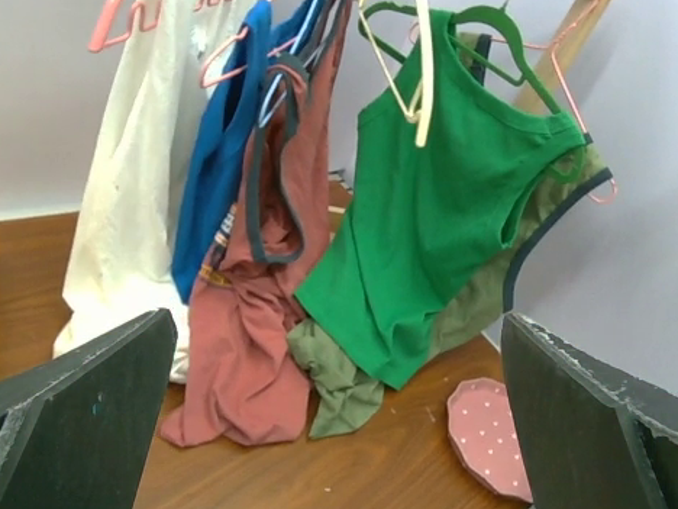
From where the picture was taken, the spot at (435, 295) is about 85.7 cm away.
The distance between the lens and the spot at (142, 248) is 68.4 cm.
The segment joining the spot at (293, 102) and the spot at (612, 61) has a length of 52.8 cm.
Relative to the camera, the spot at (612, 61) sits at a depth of 82.1 cm.
